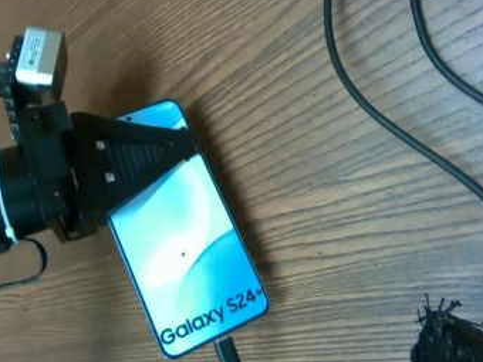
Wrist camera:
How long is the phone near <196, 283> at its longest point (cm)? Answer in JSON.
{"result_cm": 10.5}

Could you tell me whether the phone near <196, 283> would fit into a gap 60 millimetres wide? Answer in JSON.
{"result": false}

